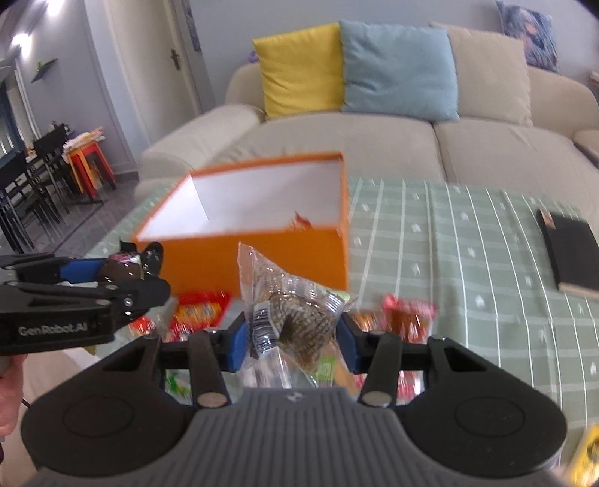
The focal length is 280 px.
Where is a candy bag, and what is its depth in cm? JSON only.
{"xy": [294, 313], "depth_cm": 12.6}
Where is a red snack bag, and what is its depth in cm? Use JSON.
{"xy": [198, 311], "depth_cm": 34.8}
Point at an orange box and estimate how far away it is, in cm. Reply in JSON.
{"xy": [221, 206], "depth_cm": 53.6}
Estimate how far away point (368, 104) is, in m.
0.882
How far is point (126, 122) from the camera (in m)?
1.850
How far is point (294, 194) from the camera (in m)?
0.495
